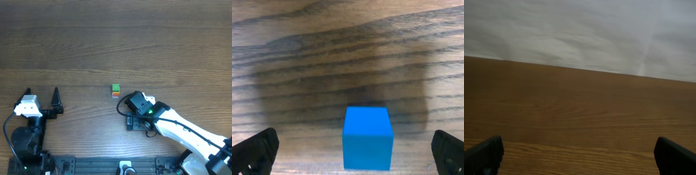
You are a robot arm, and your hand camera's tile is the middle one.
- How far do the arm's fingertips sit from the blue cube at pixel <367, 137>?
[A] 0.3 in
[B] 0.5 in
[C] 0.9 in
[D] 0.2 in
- C
